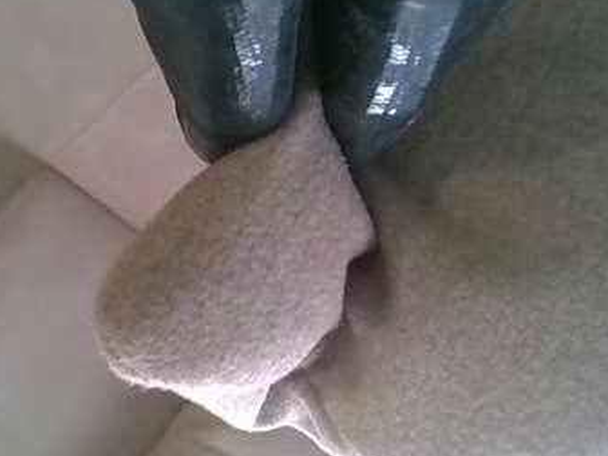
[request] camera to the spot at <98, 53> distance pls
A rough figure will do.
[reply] 59 cm.
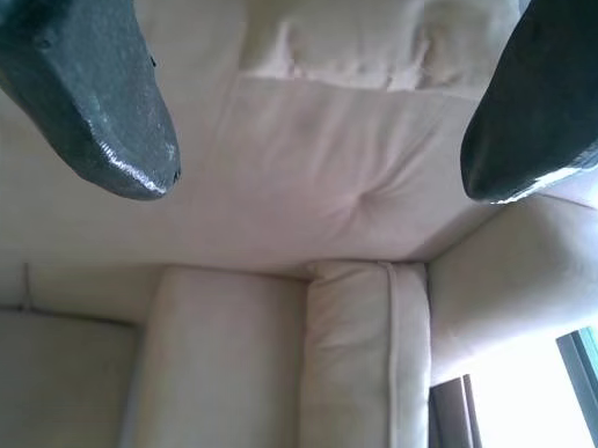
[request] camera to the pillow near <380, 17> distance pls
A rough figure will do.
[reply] 40 cm.
